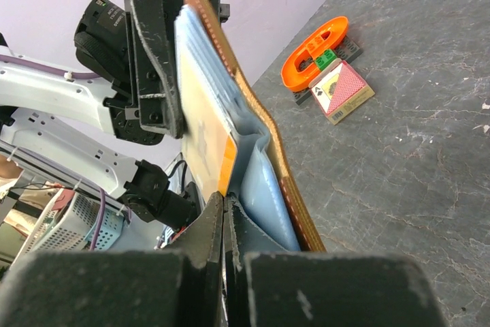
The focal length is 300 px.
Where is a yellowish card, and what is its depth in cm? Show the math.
Location: (209, 146)
Opposite edges: (178, 55), (224, 195)
Size in the image = √((224 - 178)² + (195 - 55)²) = 147 px
True size ≈ 6.8 cm
Distance = focal length × true size / size in the image = 300 × 6.8 / 147 = 13.9 cm
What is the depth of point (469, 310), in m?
0.20
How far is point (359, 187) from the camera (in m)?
0.32
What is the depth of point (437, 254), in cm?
23.3
